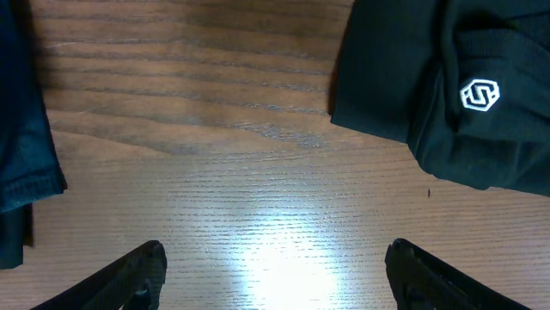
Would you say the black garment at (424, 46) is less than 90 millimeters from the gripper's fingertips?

No

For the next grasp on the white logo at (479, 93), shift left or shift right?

Right, no doubt.

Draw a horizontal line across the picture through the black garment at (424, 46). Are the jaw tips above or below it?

The jaw tips appear below the black garment at (424, 46) in the picture.

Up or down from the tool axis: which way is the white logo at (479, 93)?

Go up.

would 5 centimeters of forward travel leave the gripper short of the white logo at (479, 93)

Yes

